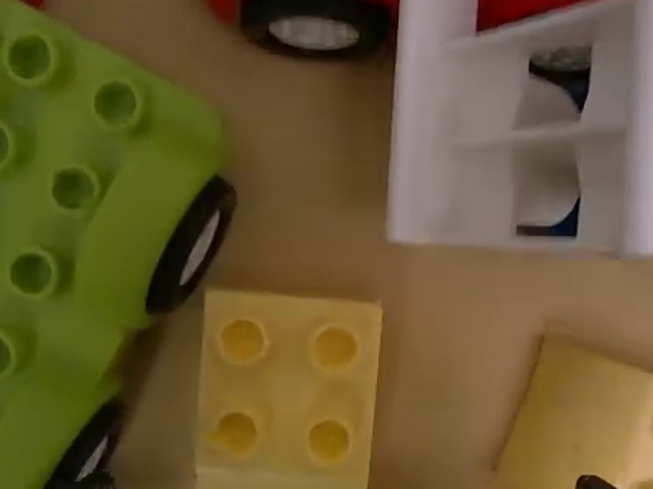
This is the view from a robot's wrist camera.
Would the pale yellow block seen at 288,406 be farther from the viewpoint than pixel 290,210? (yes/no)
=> no
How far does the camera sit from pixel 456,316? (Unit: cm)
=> 13 cm
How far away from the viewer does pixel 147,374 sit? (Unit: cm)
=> 13 cm
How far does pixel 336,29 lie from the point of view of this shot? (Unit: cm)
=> 11 cm
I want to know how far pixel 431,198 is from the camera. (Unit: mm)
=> 98 mm
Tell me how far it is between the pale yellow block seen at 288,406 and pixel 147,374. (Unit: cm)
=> 4 cm
